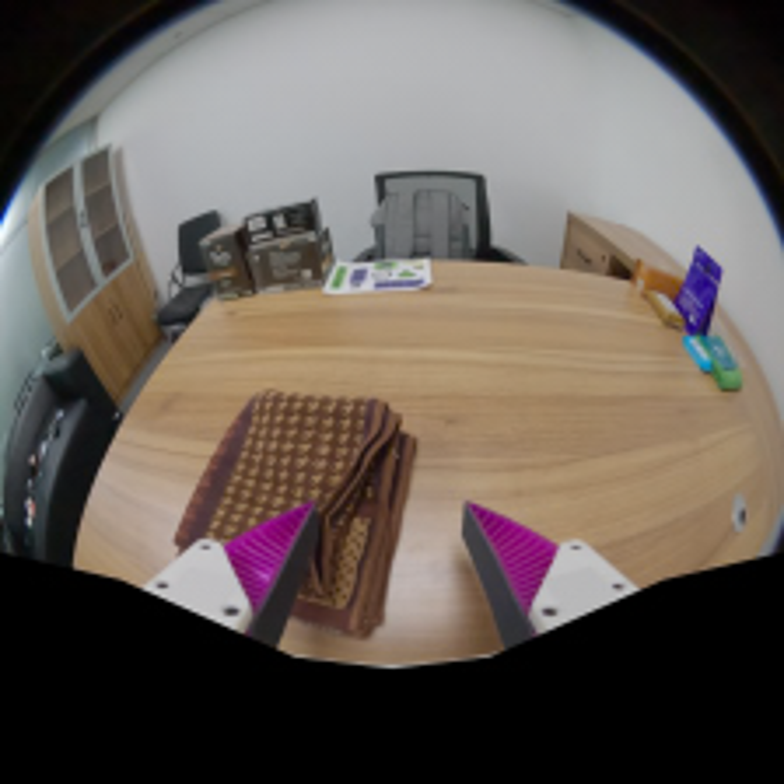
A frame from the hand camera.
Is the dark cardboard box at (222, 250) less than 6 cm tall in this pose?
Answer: no
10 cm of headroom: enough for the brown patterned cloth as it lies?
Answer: yes
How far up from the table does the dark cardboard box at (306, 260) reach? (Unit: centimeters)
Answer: In this pose, the height of the dark cardboard box at (306, 260) is 9.1 cm.
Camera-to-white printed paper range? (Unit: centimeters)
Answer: The distance from the camera to the white printed paper is 55.0 cm.
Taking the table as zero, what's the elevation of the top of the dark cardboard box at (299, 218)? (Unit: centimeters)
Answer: Measured up from the table, the highest point of the dark cardboard box at (299, 218) is at 16.0 cm.
